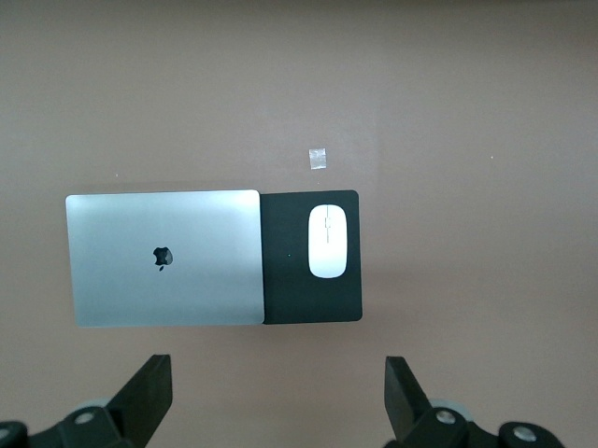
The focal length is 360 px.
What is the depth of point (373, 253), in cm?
56.3
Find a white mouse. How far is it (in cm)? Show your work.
Position in the image: (327, 243)
Opposite edges: (327, 204), (327, 277)
Span in the image = 277 - 204 = 73 px
Actual span: about 11.3 cm
Distance = focal length * actual span / span in the image = 360 * 11.3 / 73 = 55.7 cm
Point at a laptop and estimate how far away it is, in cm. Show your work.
Position in the image: (161, 259)
Opposite edges: (70, 262), (260, 257)
Span in the image = sqrt((260 - 70)^2 + (262 - 257)^2) = 190 px
Actual span: about 30.0 cm
Distance = focal length * actual span / span in the image = 360 * 30.0 / 190 = 56.8 cm
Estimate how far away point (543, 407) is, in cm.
57.5
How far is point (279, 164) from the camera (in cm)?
55.6
